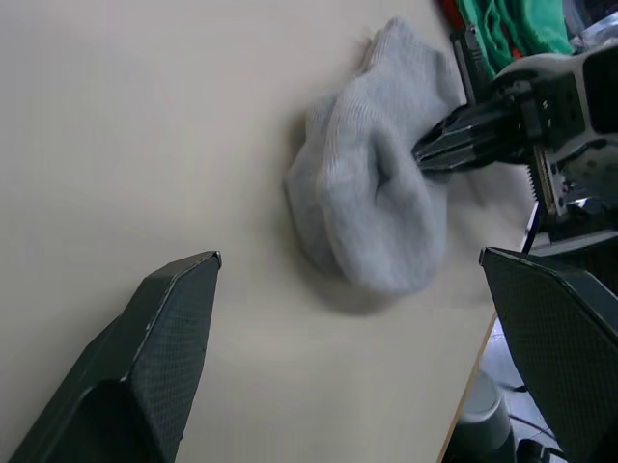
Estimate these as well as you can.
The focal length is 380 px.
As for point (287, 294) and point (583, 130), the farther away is point (583, 130).
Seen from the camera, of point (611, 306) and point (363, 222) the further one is point (363, 222).
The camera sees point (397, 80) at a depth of 176 millimetres.
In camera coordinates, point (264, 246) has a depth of 120 millimetres.
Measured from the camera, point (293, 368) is 115 millimetres away.
